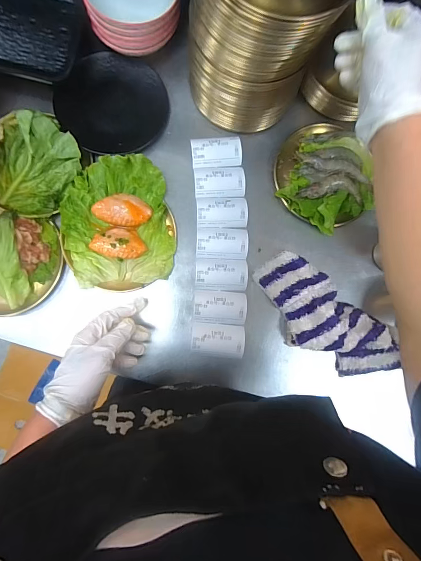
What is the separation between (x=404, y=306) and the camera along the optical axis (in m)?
0.308

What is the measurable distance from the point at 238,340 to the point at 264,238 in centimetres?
16.4

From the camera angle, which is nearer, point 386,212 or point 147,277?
point 386,212

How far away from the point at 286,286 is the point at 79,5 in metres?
0.491

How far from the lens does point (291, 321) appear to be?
0.508m

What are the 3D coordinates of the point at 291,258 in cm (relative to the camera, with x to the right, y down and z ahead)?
(12.3, -3.5, 51.6)

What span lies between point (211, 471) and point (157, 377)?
0.312 m

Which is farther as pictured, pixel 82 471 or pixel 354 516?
pixel 82 471

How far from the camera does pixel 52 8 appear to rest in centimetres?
43.2

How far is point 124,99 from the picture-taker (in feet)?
1.661

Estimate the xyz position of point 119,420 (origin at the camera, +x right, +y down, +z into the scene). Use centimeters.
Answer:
(-7.7, 11.7, 28.1)

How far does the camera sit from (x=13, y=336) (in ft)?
1.654

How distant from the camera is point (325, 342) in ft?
1.595

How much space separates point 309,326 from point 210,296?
150 mm

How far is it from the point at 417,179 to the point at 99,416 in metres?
0.339

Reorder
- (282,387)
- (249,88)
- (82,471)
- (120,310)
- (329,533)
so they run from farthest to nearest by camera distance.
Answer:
(282,387)
(249,88)
(120,310)
(82,471)
(329,533)

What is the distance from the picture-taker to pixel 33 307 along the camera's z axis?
470 mm

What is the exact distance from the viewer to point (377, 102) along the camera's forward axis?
0.995 ft

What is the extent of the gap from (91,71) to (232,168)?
0.267 m

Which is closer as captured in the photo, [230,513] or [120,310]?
[230,513]

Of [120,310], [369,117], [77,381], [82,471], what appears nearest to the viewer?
[82,471]

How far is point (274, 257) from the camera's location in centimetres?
52.1

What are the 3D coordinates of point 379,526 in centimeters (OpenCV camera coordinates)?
(8.3, 12.1, 17.5)
